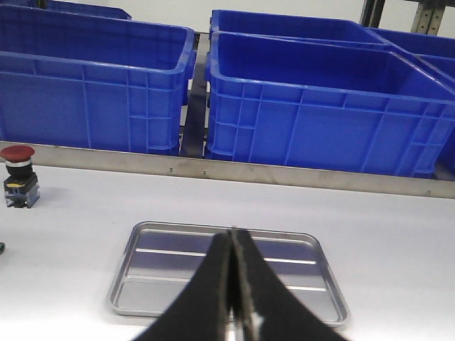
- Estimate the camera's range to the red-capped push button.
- 17.2 in.
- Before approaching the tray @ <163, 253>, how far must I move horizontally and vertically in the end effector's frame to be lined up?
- Left: 3.0 in, down: 6.8 in.
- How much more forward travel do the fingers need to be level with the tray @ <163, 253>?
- 9.7 in.
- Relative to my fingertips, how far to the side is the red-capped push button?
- Left: 10.5 in.
